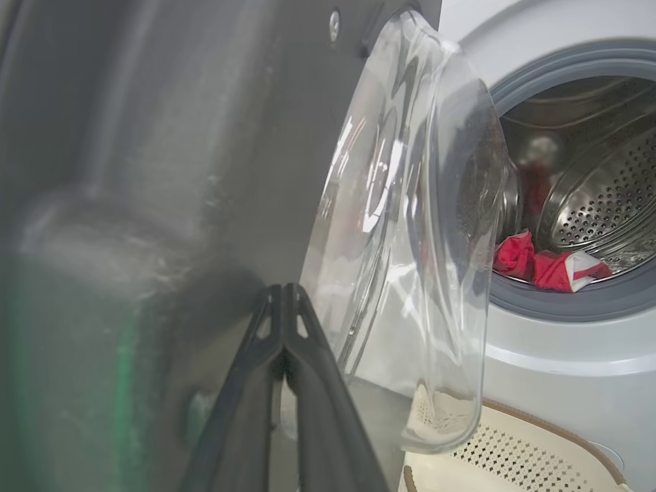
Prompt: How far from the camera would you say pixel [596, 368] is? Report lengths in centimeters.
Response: 50.1 cm

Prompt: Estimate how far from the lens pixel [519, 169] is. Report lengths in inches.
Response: 30.3 in

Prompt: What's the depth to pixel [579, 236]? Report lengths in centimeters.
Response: 75.8 cm

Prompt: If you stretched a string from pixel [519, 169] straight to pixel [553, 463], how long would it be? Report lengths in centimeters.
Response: 55.9 cm

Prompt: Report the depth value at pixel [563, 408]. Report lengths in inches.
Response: 21.0 in

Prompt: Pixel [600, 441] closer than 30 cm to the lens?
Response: no

